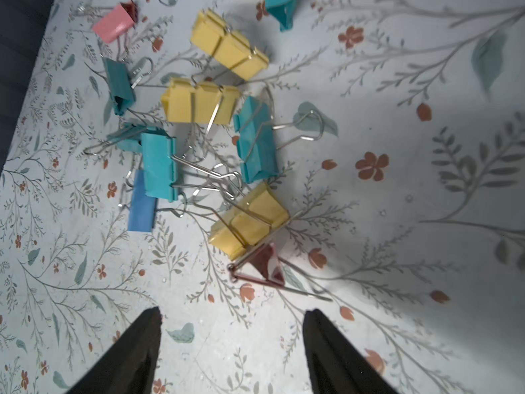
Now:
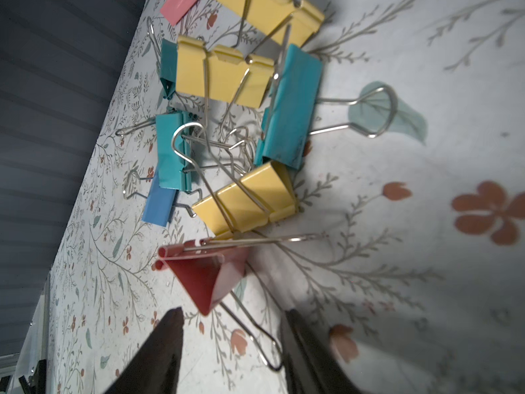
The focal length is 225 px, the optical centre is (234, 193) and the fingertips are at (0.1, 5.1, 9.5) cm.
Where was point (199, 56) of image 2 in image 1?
[188, 90]
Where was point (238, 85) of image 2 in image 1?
[215, 110]
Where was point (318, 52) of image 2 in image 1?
[265, 81]
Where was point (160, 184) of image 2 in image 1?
[146, 193]
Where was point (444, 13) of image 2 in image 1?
[335, 64]
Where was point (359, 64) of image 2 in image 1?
[294, 90]
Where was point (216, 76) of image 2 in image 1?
[200, 105]
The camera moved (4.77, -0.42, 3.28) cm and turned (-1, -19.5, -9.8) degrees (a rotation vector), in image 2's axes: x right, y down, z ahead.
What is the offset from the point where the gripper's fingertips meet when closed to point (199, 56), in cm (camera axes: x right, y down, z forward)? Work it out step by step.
Same point in image 1: (188, 90)
Lens distortion: small
Without the rotation = (188, 90) rotated by (1, 19.5, 9.8) degrees = (284, 85)
Shift in x = 284 − 199 = 85 px
Pixels from centre = 284 − 234 = 50 px
Depth = (focal length × move right − pixels from centre × move ahead) ÷ shift = (225 × 4.77 − 50 × 3.28) ÷ 85 = (1073.25 − 164) ÷ 85 = 909.25 ÷ 85 = 10.7 cm
Right of the camera ≈ -1.6 cm
Down from the camera ≈ -6.1 cm
Offset = (right, down, depth) − fingertips = (-1.6, -6.1, 10.7) − (0.1, 5.1, 9.5) = (-1.7, -11.2, 1.2) cm
Between the fingers? no
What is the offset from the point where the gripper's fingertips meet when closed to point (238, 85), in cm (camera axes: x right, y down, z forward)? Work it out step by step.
Same point in image 1: (215, 110)
Lens distortion: small
Without the rotation = (215, 110) rotated by (1, 19.5, 9.8) degrees = (308, 107)
Shift in x = 308 − 238 = 70 px
Pixels from centre = 308 − 234 = 74 px
Depth = (focal length × move right − pixels from centre × move ahead) ÷ shift = (225 × 4.77 − 74 × 3.28) ÷ 70 = (1073.25 − 242.72) ÷ 70 = 830.53 ÷ 70 = 11.9 cm
Right of the camera ≈ 0.2 cm
Down from the camera ≈ -5.2 cm
Offset = (right, down, depth) − fingertips = (0.2, -5.2, 11.9) − (0.1, 5.1, 9.5) = (0.1, -10.3, 2.4) cm
Between the fingers? no
